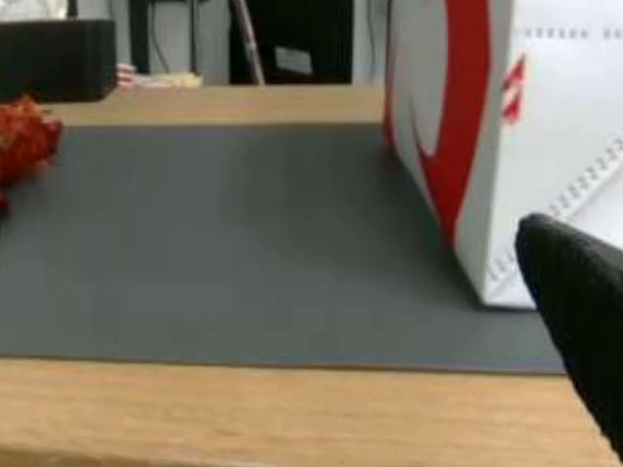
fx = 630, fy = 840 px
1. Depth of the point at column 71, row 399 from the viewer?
About 23.9 cm.
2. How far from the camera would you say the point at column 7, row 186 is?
45.5 cm.
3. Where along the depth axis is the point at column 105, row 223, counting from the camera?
39.7 cm from the camera.
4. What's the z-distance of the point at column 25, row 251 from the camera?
Maybe 35.6 cm.
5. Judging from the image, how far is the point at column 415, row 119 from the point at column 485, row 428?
Roughly 19.5 cm in a straight line.
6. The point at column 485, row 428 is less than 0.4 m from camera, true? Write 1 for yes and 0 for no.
1
